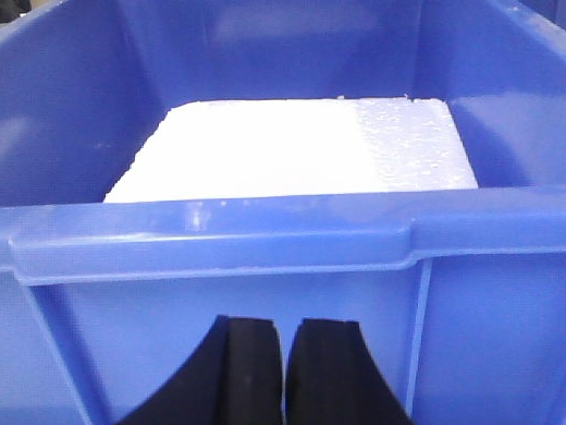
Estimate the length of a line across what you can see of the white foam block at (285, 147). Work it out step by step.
Real size ≈ 26.6 cm
Opposite edges: (139, 153), (459, 140)
Apparent size = √((459 - 139)² + (153 - 140)²) = 320 px
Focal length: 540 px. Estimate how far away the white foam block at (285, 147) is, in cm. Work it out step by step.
Distance = focal length · real size / apparent size = 540 · 26.6 / 320 = 44.9 cm
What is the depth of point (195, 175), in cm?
40.6
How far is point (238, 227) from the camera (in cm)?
16.3
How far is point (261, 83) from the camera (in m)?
0.593
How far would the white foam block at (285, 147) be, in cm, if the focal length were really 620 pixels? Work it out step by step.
Distance = focal length · real size / apparent size = 620 · 26.6 / 320 = 51.5 cm
